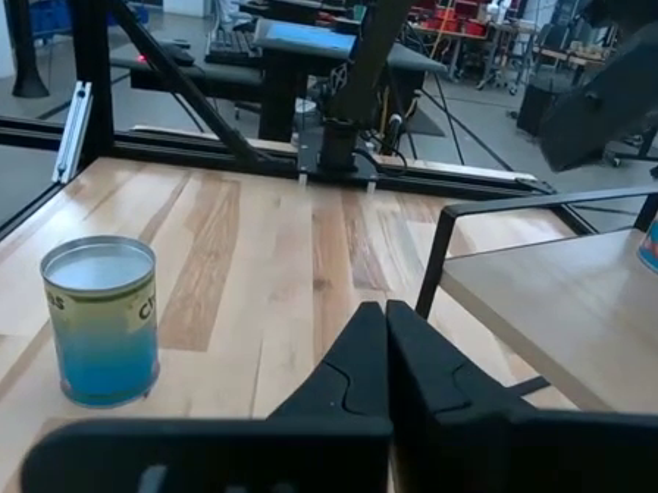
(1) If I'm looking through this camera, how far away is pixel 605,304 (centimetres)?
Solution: 24.9 centimetres
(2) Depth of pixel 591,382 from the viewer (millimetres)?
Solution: 195 millimetres
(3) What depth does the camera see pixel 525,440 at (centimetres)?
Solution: 4.1 centimetres
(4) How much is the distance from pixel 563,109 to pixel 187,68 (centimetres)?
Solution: 110.2 centimetres
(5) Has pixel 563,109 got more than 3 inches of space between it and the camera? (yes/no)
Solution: Yes
